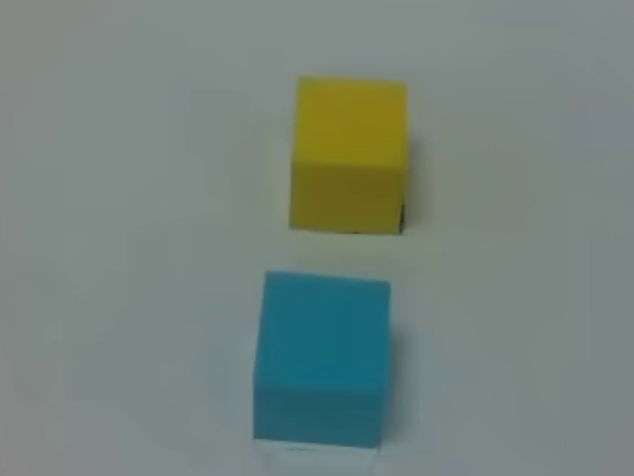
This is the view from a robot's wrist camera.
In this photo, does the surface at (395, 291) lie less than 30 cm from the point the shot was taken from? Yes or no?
no
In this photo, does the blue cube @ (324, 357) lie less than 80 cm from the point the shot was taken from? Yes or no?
yes
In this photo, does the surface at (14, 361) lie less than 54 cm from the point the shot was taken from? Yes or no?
yes
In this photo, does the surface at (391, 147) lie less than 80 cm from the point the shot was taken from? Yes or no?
yes
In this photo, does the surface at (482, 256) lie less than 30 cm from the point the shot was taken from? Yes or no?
no
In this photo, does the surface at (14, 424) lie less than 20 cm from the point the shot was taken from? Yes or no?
no
